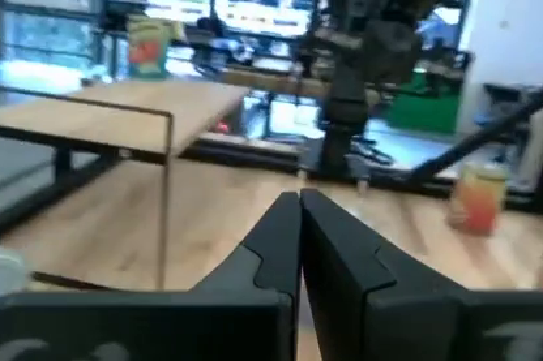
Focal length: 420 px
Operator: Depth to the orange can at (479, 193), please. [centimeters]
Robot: It's 59.5 centimeters away.
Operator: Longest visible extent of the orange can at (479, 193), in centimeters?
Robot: Estimated 10.5 centimeters.
